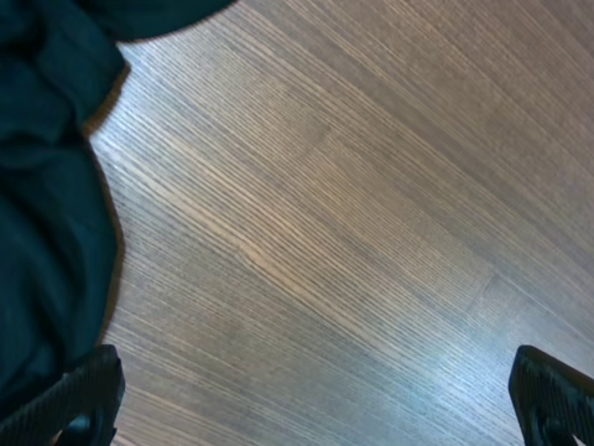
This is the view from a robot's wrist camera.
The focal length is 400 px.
does the gripper need to shift right to line up with the dark cloth at (4, 211)
Format: JSON
Answer:
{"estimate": false}
Along the direction of approach, how far does the dark cloth at (4, 211) lie ahead of the tips? Use mm. Format: JSON
Answer:
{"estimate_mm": 101}
